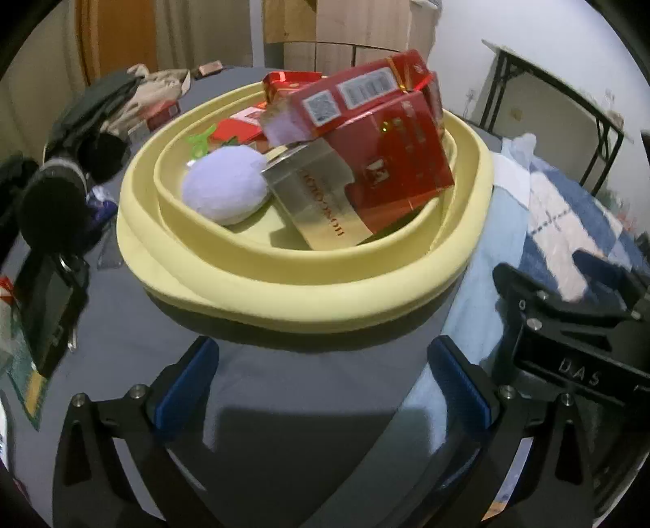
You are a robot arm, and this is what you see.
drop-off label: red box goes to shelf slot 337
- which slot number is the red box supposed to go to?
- it should go to shelf slot 337.
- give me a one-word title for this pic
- clutter
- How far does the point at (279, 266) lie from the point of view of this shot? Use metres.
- 0.124 metres.
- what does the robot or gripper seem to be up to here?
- it looks like it's putting items into a container or taking them out.
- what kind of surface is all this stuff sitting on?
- a grey cloth-like surface
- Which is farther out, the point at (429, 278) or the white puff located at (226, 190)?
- The white puff located at (226, 190).
